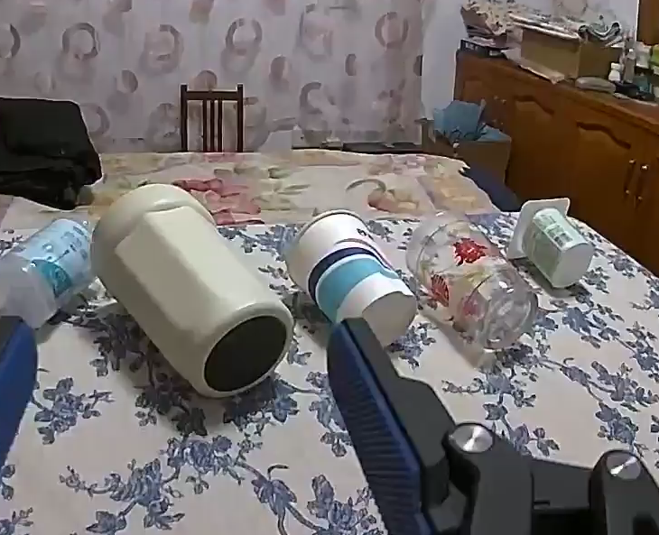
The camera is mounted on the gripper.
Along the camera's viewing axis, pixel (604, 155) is 61.4in out.
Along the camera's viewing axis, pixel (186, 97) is 79.6in out.
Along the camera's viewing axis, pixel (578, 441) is 12.0in out.
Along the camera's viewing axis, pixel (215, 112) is 82.0in out.
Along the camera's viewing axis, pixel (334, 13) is 80.0in out.
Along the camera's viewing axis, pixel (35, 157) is 43.6in out.
